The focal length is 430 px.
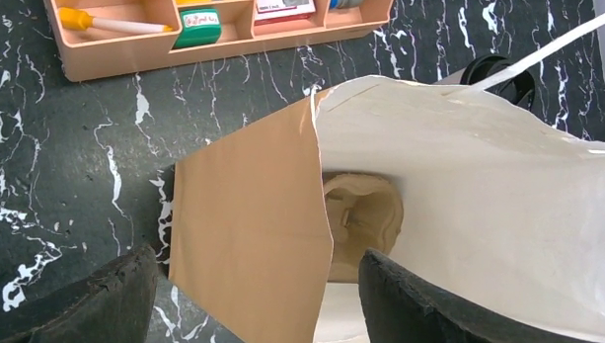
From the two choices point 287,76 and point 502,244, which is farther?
point 287,76

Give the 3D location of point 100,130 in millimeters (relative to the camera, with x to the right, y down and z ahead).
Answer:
(-179, -36, 365)

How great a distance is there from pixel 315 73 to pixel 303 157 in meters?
0.313

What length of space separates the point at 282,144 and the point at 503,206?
187 mm

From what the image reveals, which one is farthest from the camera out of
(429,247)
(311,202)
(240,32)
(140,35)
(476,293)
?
(240,32)

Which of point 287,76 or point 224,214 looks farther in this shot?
point 287,76

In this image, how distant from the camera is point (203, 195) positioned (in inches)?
11.78

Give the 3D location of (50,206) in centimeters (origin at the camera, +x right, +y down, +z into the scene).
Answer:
(-21.3, 2.9, 34.0)

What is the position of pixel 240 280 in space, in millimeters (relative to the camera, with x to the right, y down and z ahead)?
(-33, 58, 223)

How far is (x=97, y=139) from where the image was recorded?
36.3cm

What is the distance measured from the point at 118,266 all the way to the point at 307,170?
86 millimetres

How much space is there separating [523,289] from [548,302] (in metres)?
0.017

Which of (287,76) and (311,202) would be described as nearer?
(311,202)

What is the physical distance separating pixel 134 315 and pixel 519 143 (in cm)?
23.5

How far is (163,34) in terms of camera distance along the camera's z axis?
12.43 inches

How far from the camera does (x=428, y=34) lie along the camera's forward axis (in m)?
0.559

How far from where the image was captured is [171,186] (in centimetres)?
39.1

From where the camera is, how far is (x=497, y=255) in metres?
0.317

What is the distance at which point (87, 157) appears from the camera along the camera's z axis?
35.8 cm

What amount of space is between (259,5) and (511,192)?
0.267 meters

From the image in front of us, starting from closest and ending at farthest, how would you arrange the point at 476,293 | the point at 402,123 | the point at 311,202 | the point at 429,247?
the point at 311,202
the point at 402,123
the point at 476,293
the point at 429,247

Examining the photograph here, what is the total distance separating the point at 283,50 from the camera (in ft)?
1.506

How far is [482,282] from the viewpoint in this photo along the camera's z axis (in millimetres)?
327
